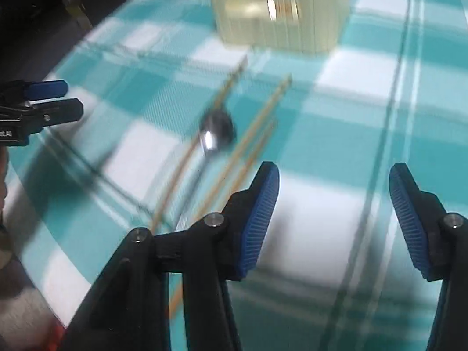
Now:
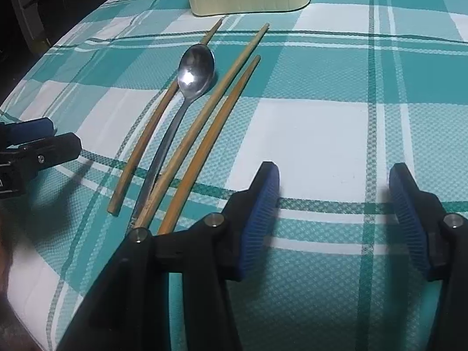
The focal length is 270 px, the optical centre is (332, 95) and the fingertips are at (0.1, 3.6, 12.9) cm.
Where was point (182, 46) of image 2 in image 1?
[206, 89]
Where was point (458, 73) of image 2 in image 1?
[462, 169]
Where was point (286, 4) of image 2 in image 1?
[312, 48]
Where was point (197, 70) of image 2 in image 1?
[216, 136]
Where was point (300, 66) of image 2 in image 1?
[313, 140]
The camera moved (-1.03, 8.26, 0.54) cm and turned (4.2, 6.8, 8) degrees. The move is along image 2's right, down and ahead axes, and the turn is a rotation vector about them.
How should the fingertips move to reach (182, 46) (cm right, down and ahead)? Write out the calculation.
In image 1: (206, 89)
Lens distortion: too large to triangulate
Depth by eye ≈ 24.8 cm
Right of the camera ≈ -15.8 cm
Down from the camera ≈ -5.1 cm
From the fingertips = (right, down, depth) - fingertips = (-15.8, -5.1, 24.8) - (0.1, 3.6, 12.9) = (-15.9, -8.7, 11.9) cm
Between the fingers? no
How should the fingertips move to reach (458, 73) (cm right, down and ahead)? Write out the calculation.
In image 1: (462, 169)
Lens distortion: too large to triangulate
Depth by eye ≈ 21.2 cm
Right of the camera ≈ 10.7 cm
Down from the camera ≈ -1.9 cm
From the fingertips = (right, down, depth) - fingertips = (10.7, -1.9, 21.2) - (0.1, 3.6, 12.9) = (10.6, -5.5, 8.3) cm
Between the fingers? no
